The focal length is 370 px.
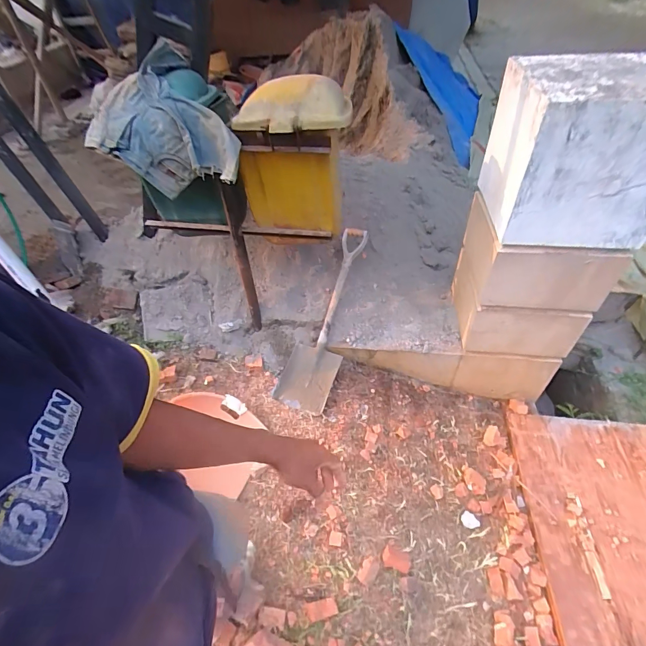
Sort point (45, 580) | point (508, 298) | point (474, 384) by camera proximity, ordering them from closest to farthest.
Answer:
point (45, 580) → point (508, 298) → point (474, 384)

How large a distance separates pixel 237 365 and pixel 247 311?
246 millimetres

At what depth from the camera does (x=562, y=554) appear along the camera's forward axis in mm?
1263

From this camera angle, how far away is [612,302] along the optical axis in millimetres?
1656

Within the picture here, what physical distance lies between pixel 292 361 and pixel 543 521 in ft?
3.666

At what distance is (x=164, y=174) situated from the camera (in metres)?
1.112

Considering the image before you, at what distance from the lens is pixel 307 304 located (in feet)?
5.405

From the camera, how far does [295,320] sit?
5.439 ft

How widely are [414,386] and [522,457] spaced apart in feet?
1.638

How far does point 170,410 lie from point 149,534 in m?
0.165

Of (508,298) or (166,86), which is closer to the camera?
(166,86)

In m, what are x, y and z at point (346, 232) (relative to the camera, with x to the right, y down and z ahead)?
(0.101, -0.387, 1.594)

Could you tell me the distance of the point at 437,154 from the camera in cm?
194.3

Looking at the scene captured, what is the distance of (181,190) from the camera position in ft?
3.821

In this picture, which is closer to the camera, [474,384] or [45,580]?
[45,580]

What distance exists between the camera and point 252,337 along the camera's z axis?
1.720 meters

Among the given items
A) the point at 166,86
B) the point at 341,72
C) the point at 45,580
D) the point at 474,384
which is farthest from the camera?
the point at 341,72

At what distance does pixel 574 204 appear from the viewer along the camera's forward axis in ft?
3.214

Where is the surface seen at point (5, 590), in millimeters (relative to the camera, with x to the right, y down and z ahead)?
(-130, 109, 152)

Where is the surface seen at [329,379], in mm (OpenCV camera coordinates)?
(28, 237, 1558)

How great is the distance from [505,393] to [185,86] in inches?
65.11

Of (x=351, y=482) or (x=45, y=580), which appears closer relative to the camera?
(x=45, y=580)

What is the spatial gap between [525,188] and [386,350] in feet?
2.686
